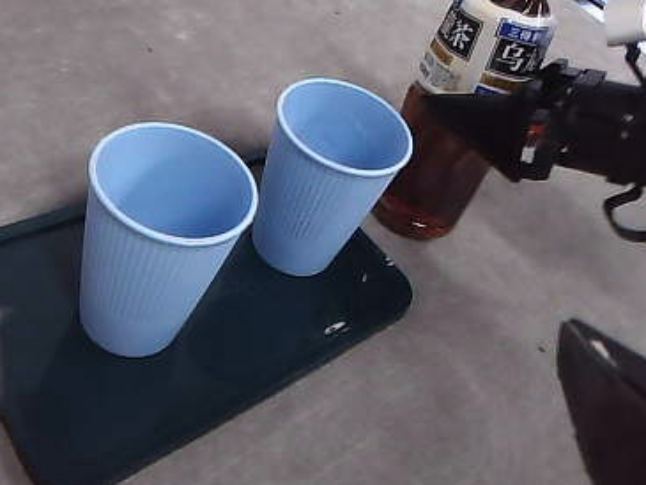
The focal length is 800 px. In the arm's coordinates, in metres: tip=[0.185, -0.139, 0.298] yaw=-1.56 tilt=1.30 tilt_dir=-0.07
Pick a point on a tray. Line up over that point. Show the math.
Tray: at (92, 415)
Spot straight below the gripper: below the picture
Gap right in the picture ≈ -0.028 m
Gap up in the picture ≈ 0.165 m
Picture right, in the arm's axes = (cos(yaw), sin(yaw)) = (cos(-1.56), sin(-1.56)) = (0.011, -1.000)
Picture up, in the arm's axes = (-sin(yaw), cos(yaw)) = (1.000, 0.011)
Move = gap right * picture right + gap up * picture up = -0.028 * (0.011, -1.000) + 0.165 * (1.000, 0.011) = (0.165, 0.030) m
Target = tip + move = (0.185, -0.139) + (0.165, 0.030) = (0.350, -0.109) m
Length of the move = sqrt(0.165^2 + 0.030^2) = 0.168 m
Already lined up (within 0.02 m)? 0.168 >= 0.02, so no
